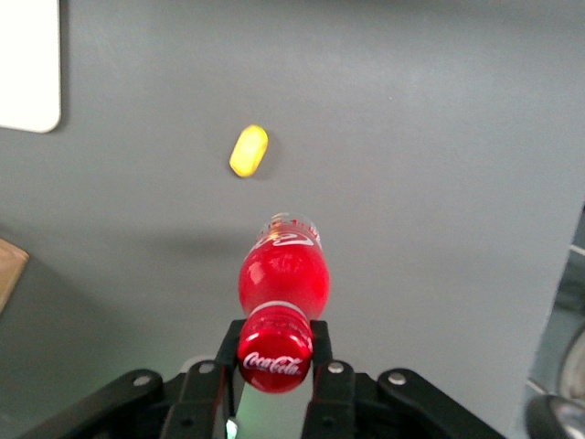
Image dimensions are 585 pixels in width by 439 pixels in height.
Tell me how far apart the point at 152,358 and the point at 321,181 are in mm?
467

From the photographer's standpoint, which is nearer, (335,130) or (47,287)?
(335,130)

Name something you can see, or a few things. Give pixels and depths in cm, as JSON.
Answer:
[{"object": "coke bottle", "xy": [283, 274], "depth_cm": 17.1}, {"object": "tray", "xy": [28, 63], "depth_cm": 54.3}]

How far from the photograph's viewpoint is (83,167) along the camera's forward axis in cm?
58.5

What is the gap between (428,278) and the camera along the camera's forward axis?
65.2 cm

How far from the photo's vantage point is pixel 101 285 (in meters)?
0.64

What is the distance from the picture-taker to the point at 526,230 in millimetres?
636

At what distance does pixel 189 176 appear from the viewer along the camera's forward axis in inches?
23.40

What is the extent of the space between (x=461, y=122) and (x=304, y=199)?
29.3 cm

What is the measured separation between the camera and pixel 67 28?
1.756 feet

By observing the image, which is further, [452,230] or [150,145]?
[452,230]

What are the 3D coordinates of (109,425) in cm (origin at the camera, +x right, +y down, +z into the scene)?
(-4.9, 5.3, 9.0)

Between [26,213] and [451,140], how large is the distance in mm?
738

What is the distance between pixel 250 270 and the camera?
0.18 m

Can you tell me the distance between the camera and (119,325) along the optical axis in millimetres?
655

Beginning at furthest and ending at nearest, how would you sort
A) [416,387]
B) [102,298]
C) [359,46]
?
1. [102,298]
2. [359,46]
3. [416,387]

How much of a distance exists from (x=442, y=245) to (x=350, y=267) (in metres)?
0.17

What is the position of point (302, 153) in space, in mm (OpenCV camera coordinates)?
(9, -112, 591)
